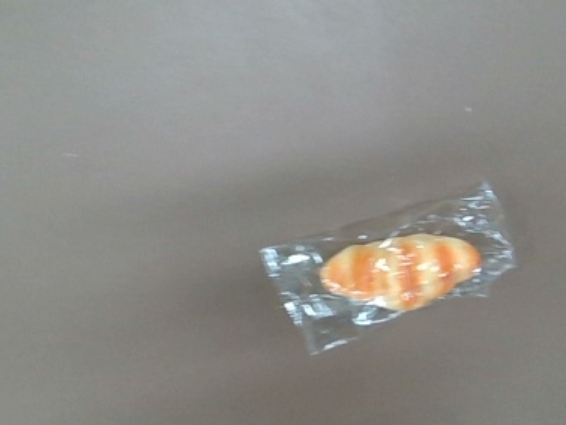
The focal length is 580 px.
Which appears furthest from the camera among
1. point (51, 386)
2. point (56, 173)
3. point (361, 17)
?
point (51, 386)

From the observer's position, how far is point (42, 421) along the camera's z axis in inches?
21.67

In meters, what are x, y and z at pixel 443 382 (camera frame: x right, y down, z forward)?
(0.151, 0.160, 0.534)

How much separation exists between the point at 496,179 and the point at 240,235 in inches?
8.88

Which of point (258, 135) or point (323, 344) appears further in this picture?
point (323, 344)

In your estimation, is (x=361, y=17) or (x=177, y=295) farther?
(x=177, y=295)

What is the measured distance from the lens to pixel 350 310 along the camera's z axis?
0.518m

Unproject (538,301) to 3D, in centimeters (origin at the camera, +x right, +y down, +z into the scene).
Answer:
(23.2, 8.1, 51.7)

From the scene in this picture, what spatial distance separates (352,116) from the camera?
0.489 meters

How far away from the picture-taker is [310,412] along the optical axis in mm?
542

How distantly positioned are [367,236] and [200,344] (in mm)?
182

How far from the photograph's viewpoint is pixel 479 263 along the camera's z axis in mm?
504

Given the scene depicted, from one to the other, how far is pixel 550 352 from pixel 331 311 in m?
0.210

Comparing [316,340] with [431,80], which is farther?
[316,340]

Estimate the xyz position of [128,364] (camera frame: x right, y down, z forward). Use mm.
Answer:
(-143, 141, 537)

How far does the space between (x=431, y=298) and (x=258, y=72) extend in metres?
0.239

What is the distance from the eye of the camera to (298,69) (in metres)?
0.483

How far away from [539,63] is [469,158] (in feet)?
0.306

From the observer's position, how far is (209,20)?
47.7cm

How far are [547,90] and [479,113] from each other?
5.8cm

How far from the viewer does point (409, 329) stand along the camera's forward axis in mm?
525

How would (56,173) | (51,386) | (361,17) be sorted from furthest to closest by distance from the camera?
(51,386) > (56,173) > (361,17)

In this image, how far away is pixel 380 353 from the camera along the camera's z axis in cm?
53.0
